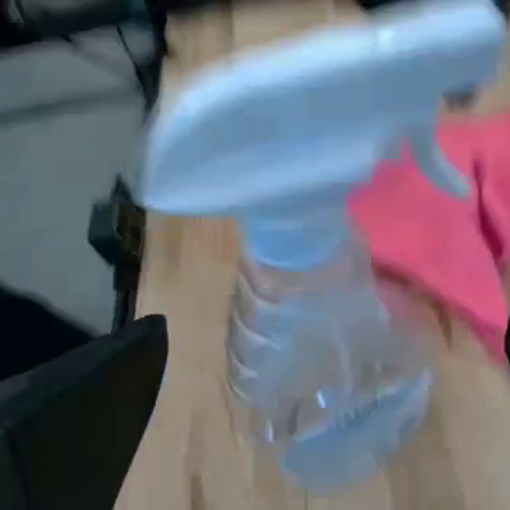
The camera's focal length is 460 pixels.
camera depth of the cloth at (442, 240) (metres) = 0.371
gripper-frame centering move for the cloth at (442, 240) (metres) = 0.102 right, 0.062 down
